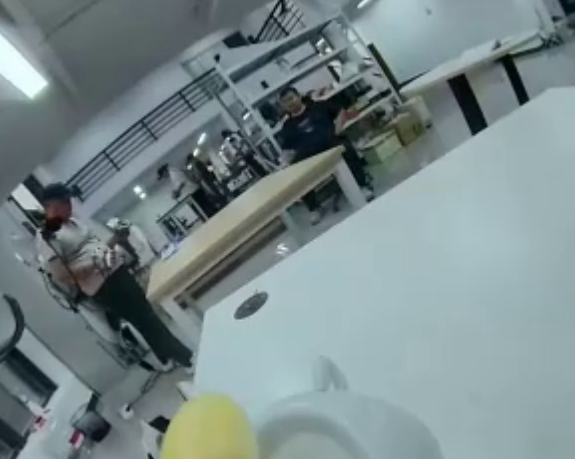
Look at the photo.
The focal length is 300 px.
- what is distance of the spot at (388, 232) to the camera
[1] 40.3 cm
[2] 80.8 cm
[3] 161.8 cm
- [1]
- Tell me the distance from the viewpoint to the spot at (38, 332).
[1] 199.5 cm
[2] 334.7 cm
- [1]
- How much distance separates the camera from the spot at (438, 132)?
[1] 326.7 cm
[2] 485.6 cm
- [1]
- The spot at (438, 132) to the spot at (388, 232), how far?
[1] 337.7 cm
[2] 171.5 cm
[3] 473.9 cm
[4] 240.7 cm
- [1]
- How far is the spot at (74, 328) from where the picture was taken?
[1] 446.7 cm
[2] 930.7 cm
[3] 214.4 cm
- [3]
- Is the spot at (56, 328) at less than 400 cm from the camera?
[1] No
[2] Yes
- [2]
